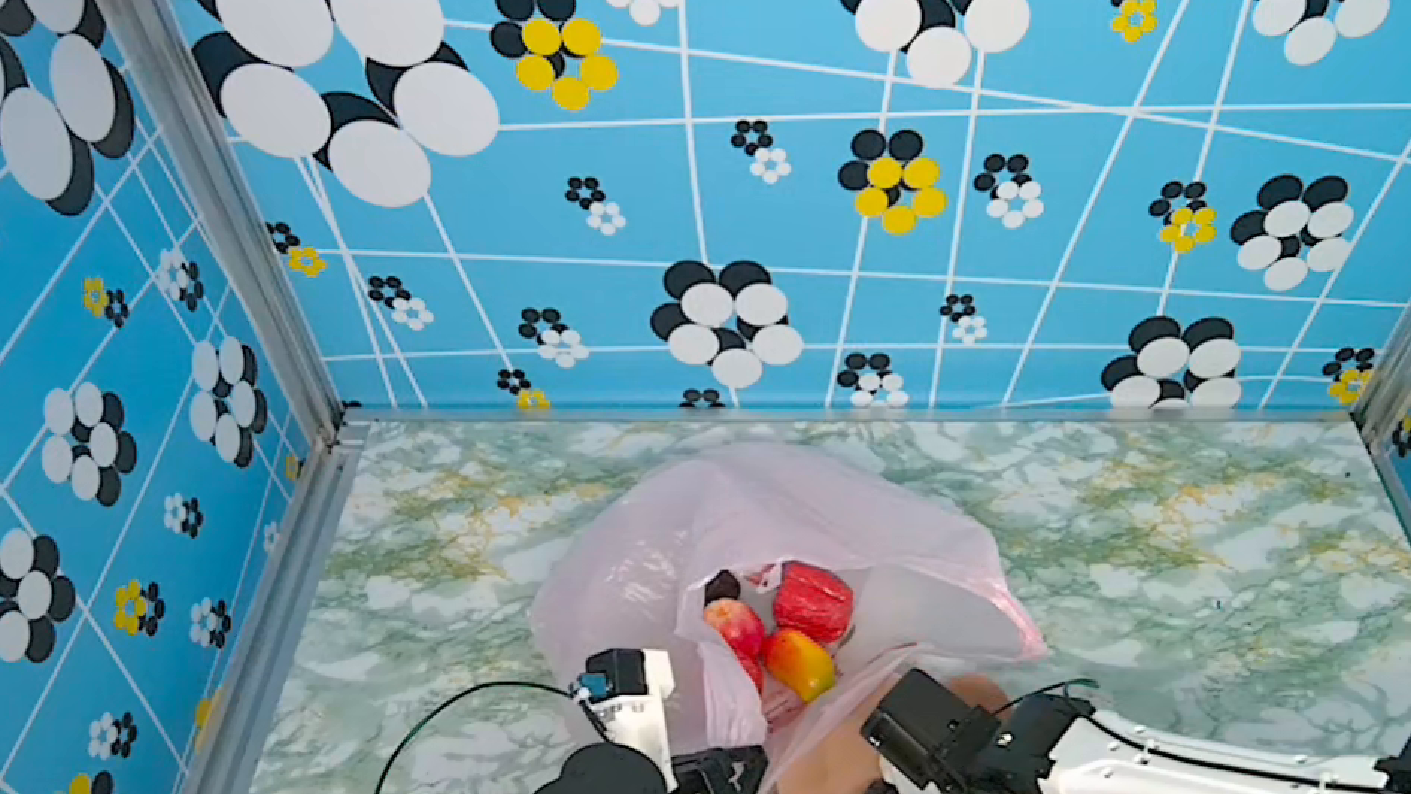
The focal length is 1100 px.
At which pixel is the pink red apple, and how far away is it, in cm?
(731, 620), 99.6 cm
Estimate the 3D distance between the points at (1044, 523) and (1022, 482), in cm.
5.6
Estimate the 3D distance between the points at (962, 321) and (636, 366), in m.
0.361
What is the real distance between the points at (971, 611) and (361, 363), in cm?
77.2
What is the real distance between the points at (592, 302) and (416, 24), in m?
0.321
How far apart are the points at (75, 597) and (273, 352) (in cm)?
40.1
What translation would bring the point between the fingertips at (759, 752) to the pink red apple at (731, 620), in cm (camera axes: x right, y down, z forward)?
-3.0, -6.9, 23.8
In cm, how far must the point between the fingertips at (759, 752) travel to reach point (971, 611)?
18.6
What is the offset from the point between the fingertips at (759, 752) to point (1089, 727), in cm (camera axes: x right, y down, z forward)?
19.2, -4.3, -12.9
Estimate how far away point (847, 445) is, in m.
1.201
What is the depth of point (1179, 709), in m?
0.994
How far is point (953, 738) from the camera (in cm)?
71.3
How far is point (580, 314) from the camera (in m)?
1.174
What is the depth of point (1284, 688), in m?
1.010
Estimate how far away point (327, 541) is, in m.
1.132
